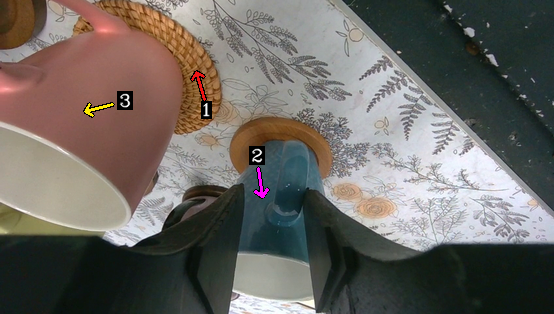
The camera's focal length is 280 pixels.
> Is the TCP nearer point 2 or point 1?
Point 2
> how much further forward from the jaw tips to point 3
0.7 cm
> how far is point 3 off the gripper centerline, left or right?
Left by 7.7 cm
